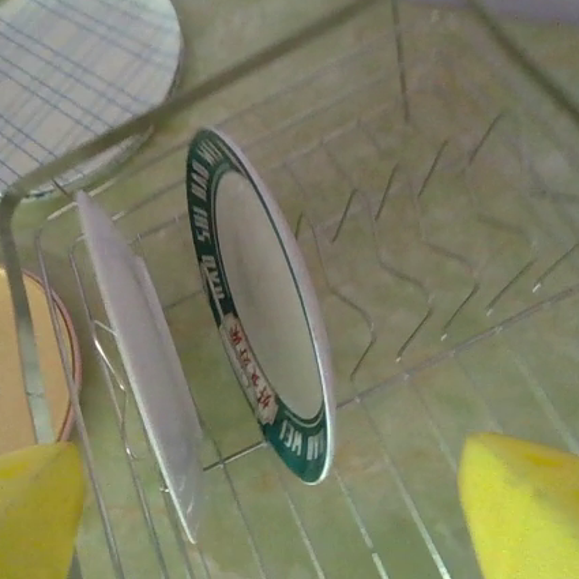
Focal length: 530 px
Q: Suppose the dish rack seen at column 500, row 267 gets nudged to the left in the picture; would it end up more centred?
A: yes
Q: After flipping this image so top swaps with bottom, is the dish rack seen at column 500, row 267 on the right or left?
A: right
